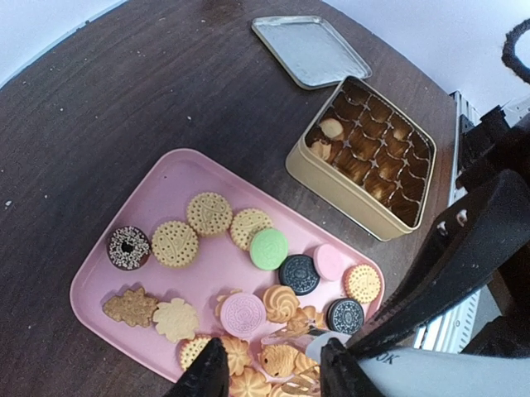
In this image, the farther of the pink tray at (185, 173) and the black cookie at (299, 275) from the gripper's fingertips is the pink tray.
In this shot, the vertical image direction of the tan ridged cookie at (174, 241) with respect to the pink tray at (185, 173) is down.
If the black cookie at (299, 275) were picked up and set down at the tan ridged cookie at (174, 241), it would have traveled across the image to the left.
